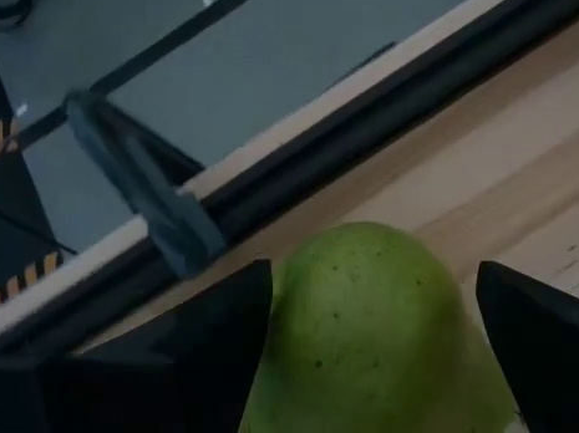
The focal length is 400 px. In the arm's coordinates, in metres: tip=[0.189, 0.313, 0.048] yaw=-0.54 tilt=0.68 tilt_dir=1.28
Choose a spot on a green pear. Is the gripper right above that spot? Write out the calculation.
Green pear: at (361, 321)
Where the gripper would land: (382, 283)
Error right in the picture ~ -0.004 m
Error up in the picture ~ -0.011 m
Picture right, in the arm's axes = (cos(yaw), sin(yaw)) = (cos(-0.54), sin(-0.54)) = (0.858, -0.514)
Picture up, in the arm's axes = (-sin(yaw), cos(yaw)) = (0.514, 0.858)
Move = error right * picture right + error up * picture up = -0.004 * (0.858, -0.514) + (-0.011) * (0.514, 0.858) = (-0.009, -0.007) m
New position = tip + move = (0.189, 0.313) + (-0.009, -0.007) = (0.180, 0.306) m
Distance to move = sqrt((-0.009)**2 + (-0.007)**2) = 0.011 m
Lined up (within 0.02 m)? 0.011 < 0.02, so yes
